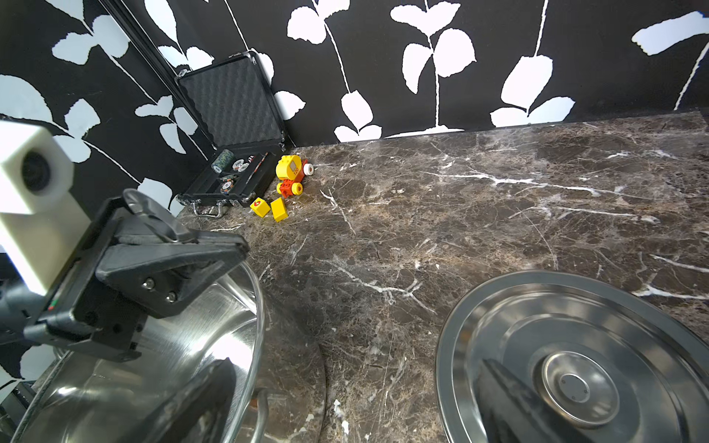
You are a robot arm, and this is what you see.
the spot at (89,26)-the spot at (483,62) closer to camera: The spot at (483,62)
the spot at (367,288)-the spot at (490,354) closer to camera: The spot at (490,354)
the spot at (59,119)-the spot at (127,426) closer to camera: The spot at (127,426)
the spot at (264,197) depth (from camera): 61.3 centimeters
